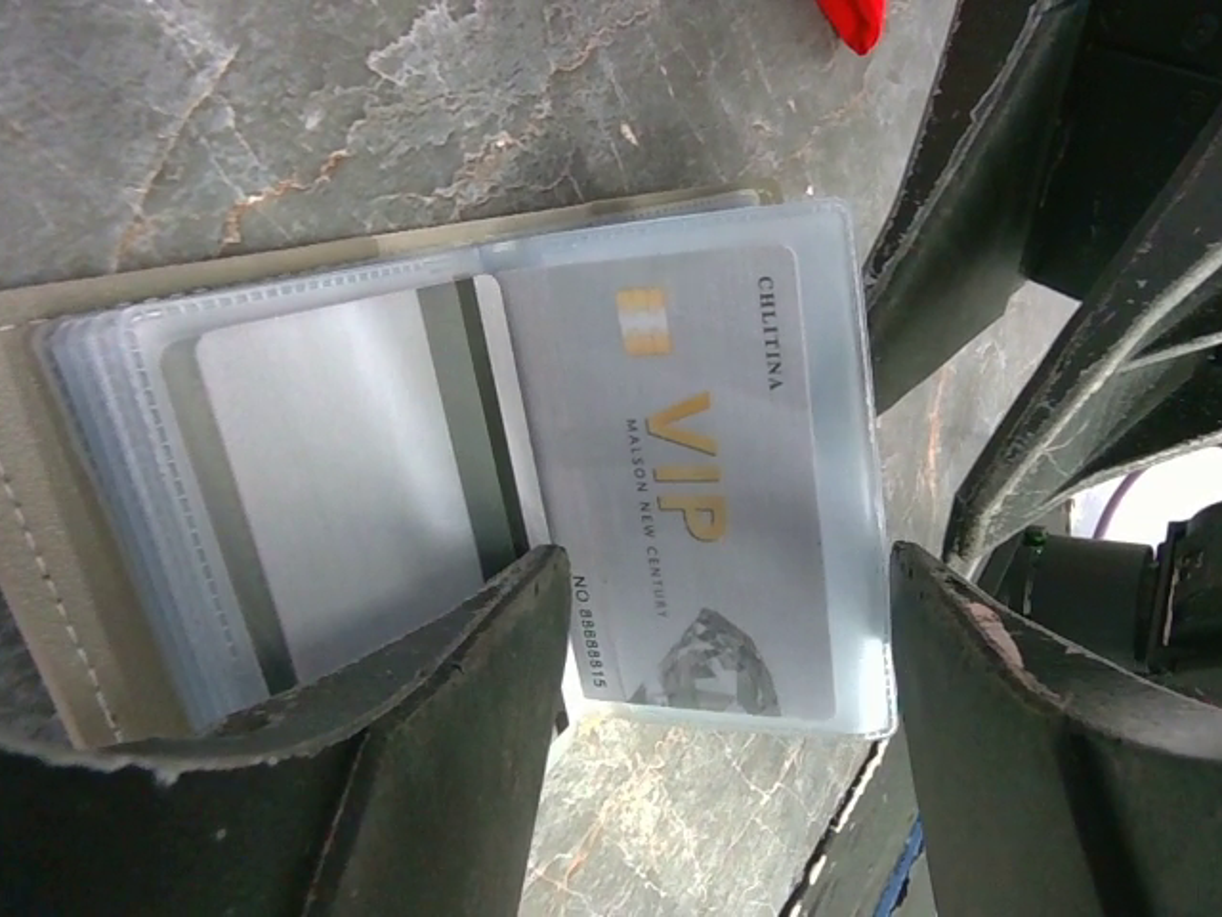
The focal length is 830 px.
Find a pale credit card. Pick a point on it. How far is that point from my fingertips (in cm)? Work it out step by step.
Where the fingertips would meet: at (723, 564), depth ≈ 14.9 cm
Pale credit card: at (657, 339), depth ≈ 13.1 cm
Forward = object depth - fingertip depth = 13.1 - 14.9 = -1.8 cm
Right of the fingertips ≈ -1.0 cm
Down from the fingertips ≈ -3.8 cm
Straight-line distance = sqrt(forward^2 + right^2 + down^2) = sqrt((-1.8)^2 + (-1.0)^2 + (-3.8)^2) = 4.3 cm
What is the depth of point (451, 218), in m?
0.141
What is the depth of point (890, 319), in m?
0.138
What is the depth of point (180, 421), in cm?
9.5
